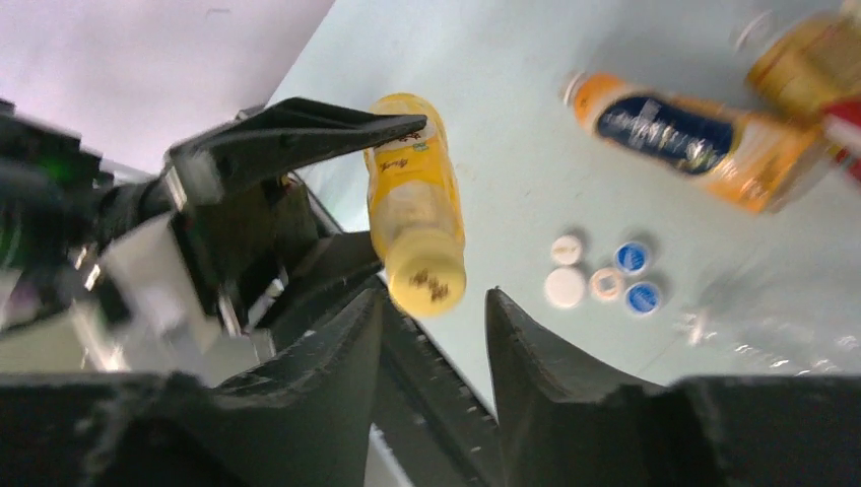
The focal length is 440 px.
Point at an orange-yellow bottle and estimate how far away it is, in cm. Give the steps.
Location: (739, 152)
Endpoints: (680, 174), (702, 100)
Size in pixels = √((702 − 680)² + (174 − 100)²) = 77 px
True size ≈ 5.9 cm
Distance = focal length × true size ÷ size in pixels = 440 × 5.9 ÷ 77 = 33.7 cm
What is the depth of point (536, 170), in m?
0.46
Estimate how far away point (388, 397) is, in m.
0.50
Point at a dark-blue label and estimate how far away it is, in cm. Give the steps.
Location: (671, 134)
Endpoints: (604, 112), (727, 155)
Size in pixels = √((727 − 604)² + (155 − 112)²) = 130 px
True size ≈ 10.1 cm
Distance = focal length × true size ÷ size in pixels = 440 × 10.1 ÷ 130 = 34.2 cm
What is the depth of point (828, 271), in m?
0.33
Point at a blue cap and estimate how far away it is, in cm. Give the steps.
Location: (644, 293)
Endpoints: (643, 282), (643, 316)
Size in pixels = 316 − 282 = 34 px
True size ≈ 2.9 cm
Distance = focal length × true size ÷ size in pixels = 440 × 2.9 ÷ 34 = 37.5 cm
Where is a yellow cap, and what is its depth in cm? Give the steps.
Location: (425, 271)
Endpoints: (420, 230), (430, 315)
Size in pixels = √((430 − 420)² + (315 − 230)²) = 86 px
True size ≈ 3.3 cm
Distance = focal length × true size ÷ size in pixels = 440 × 3.3 ÷ 86 = 16.9 cm
